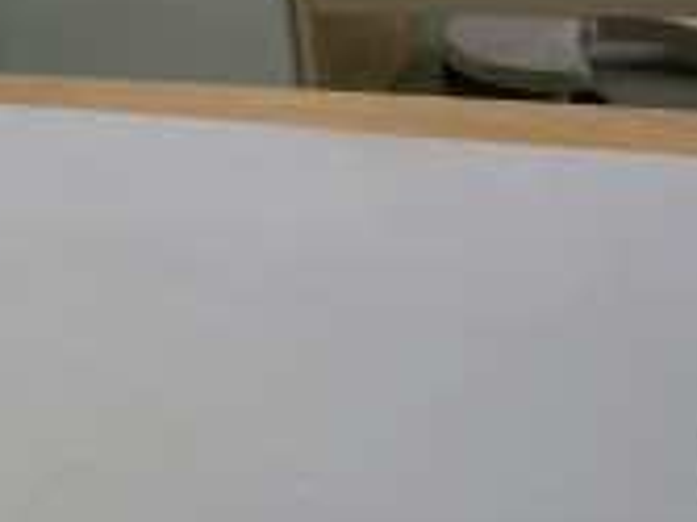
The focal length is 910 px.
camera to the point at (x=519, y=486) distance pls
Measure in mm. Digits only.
273
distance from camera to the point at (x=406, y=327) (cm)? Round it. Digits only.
34
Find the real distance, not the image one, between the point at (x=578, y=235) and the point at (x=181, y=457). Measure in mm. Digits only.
189
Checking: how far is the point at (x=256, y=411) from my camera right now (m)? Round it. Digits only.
0.31
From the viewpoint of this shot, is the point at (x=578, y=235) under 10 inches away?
No
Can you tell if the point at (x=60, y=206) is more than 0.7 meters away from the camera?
No
